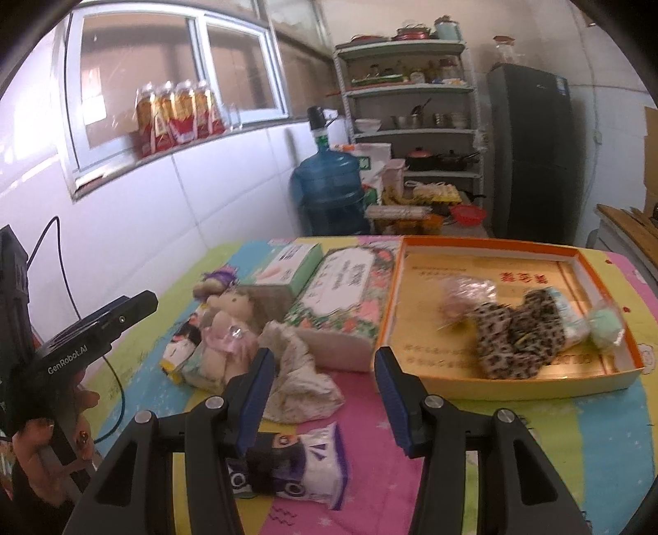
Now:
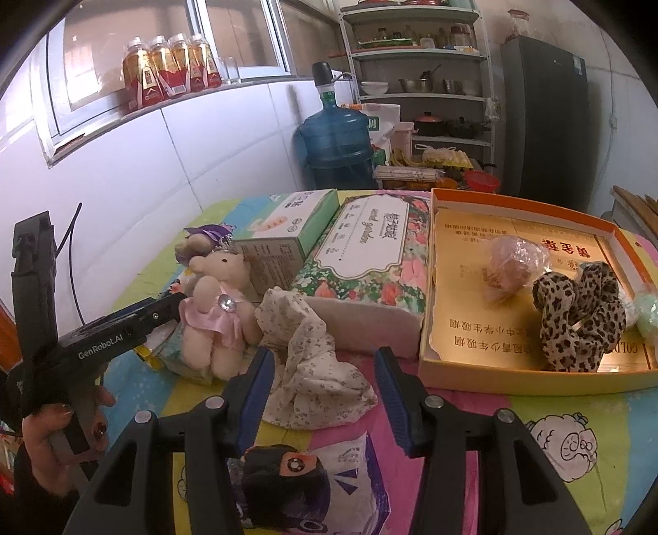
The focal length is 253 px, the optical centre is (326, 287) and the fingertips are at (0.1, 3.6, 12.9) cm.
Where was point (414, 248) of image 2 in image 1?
[372, 291]
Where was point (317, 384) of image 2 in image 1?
[299, 386]
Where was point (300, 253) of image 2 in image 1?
[290, 296]
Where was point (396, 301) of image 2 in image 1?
[353, 330]
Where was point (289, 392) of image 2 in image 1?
[282, 395]
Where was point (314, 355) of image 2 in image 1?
[299, 367]
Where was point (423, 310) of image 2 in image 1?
[373, 337]
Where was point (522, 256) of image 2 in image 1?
[464, 292]
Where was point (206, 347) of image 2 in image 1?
[221, 363]
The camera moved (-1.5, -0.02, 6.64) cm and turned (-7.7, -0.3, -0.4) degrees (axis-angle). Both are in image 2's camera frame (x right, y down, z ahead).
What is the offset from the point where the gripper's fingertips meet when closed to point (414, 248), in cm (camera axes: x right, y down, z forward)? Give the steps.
Match in image 1: (372, 291)
Lens distortion: too large to triangulate
Depth by eye ≈ 15.9 cm
Right of the camera ≈ 5.9 cm
Down from the camera ≈ -2.6 cm
Offset = (right, down, depth) - fingertips = (5.9, -2.6, 15.9) - (0.1, 3.6, 12.9) = (5.8, -6.2, 3.0) cm
Between the fingers? no
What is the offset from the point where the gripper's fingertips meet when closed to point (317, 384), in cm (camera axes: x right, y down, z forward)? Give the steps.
Match in image 1: (299, 386)
Lens distortion: too large to triangulate
Depth by eye ≈ 12.3 cm
Right of the camera ≈ -0.5 cm
Down from the camera ≈ 5.0 cm
Offset = (right, down, depth) - fingertips = (-0.5, 5.0, 12.3) - (0.1, 3.6, 12.9) = (-0.6, 1.4, -0.6) cm
Between the fingers? maybe
